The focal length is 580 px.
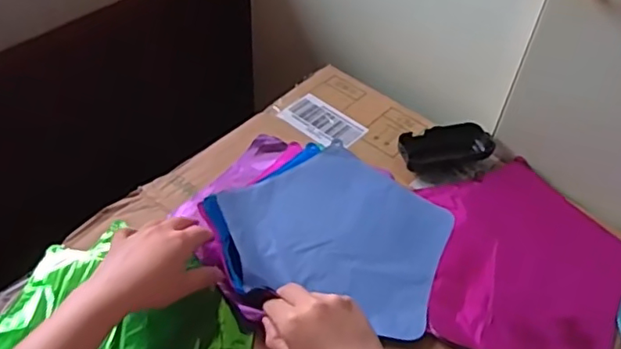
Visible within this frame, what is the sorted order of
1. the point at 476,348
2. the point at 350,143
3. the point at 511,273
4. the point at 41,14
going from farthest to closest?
the point at 41,14 > the point at 350,143 > the point at 511,273 > the point at 476,348

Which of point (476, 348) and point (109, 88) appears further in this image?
point (109, 88)

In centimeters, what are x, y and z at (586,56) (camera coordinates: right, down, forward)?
(29.9, -12.7, 63.3)

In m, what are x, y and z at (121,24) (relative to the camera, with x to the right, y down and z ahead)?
(-0.320, -0.254, 0.991)

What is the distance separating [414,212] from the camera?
2.073ft

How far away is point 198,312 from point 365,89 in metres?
0.388

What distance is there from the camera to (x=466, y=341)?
1.765 feet

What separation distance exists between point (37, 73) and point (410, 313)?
28.29 inches

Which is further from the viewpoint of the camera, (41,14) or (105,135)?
(105,135)

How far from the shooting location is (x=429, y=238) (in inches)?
24.09

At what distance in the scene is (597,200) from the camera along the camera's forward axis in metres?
0.679

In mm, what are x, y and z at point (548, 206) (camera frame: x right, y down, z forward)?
(270, 36, 663)

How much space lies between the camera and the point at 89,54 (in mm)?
971

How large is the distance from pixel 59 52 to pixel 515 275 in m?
0.770

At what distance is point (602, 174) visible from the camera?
2.188 ft

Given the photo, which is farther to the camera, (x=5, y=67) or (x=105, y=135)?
(x=105, y=135)

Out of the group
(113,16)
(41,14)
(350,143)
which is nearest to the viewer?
(350,143)

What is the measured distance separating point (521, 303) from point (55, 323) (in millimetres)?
421

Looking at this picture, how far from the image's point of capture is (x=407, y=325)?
0.540 m

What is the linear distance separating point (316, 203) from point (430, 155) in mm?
156

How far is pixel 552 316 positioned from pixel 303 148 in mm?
323

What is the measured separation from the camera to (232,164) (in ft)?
2.229

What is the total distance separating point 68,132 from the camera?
97.5 centimetres
